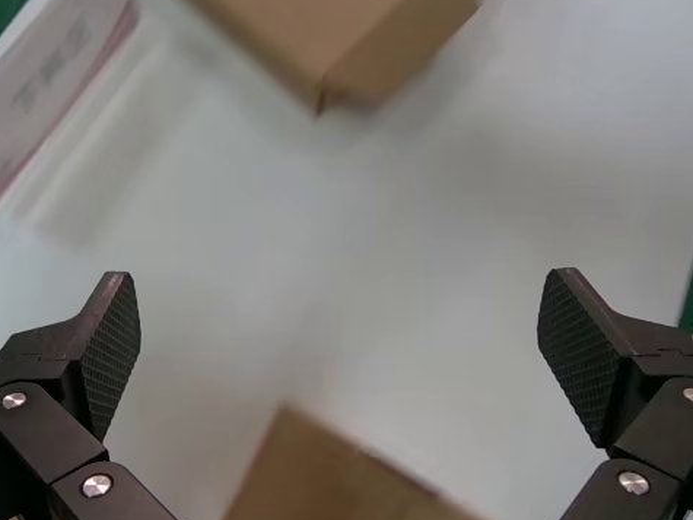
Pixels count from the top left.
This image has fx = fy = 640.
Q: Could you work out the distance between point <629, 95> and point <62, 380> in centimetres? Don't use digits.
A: Fifty-seven centimetres.
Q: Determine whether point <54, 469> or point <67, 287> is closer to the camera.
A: Point <54, 469>.
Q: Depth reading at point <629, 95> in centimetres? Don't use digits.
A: Fifty-seven centimetres.
